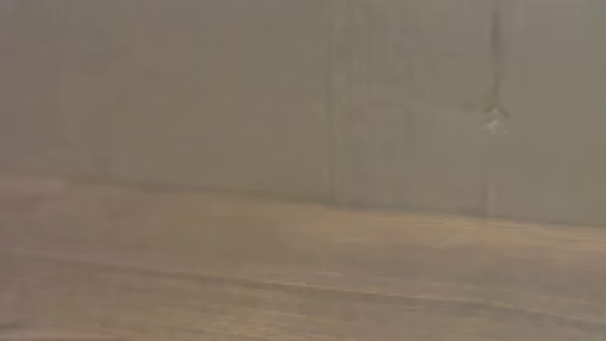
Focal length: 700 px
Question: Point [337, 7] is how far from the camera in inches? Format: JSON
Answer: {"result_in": 24.6}

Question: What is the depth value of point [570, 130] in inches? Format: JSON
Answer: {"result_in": 22.7}

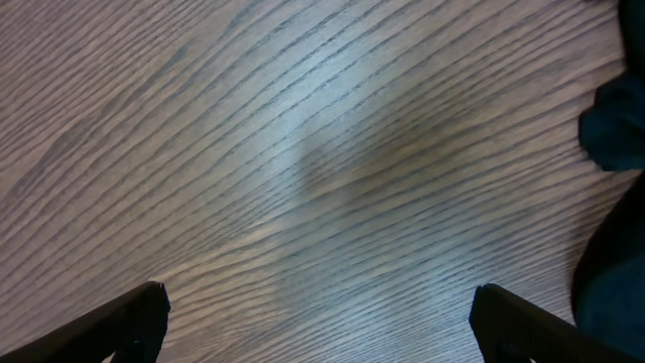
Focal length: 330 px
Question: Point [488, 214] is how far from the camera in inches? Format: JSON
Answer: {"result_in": 7.9}

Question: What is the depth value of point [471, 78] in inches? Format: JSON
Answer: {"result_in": 7.3}

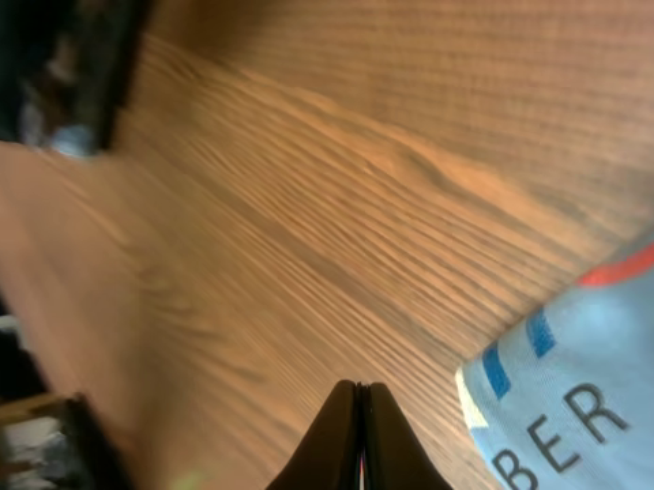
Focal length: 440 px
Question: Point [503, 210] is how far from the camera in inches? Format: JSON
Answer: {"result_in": 6.4}

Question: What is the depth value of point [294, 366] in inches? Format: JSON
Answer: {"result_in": 9.7}

